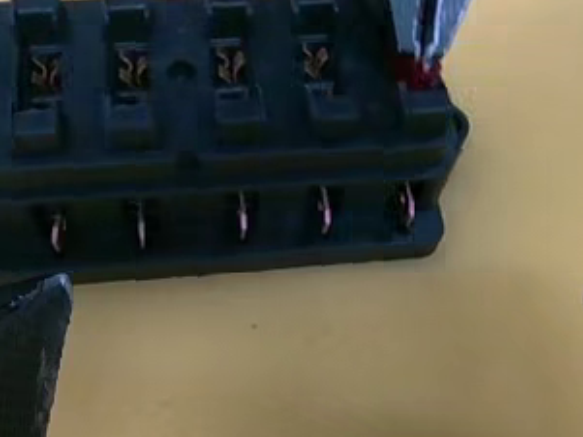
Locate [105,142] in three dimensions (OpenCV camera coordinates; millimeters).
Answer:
(-31, -12, 124)

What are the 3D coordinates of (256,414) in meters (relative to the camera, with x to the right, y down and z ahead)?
(-0.006, 0.033, 0.128)

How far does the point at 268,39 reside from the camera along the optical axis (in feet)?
0.446

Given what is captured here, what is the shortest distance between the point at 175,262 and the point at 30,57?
4.5 centimetres

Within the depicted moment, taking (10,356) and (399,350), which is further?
(399,350)

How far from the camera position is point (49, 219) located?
0.428 ft

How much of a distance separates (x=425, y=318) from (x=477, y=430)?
0.88 inches

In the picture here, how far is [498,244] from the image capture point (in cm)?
14.6

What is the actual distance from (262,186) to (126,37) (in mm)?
37

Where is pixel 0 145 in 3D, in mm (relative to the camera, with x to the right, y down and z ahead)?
(-48, -12, 123)

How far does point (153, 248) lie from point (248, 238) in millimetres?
17

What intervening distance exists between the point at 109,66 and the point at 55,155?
0.066 ft

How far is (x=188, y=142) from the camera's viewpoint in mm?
125

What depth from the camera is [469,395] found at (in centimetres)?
12.9

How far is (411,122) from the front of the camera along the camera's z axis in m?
0.124

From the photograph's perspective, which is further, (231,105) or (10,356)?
(231,105)

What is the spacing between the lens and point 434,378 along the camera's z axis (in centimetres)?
13.1

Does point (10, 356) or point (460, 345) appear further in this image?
point (460, 345)

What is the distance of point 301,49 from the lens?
134 mm

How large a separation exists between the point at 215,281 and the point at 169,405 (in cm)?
2.5

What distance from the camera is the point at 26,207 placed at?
0.126 meters
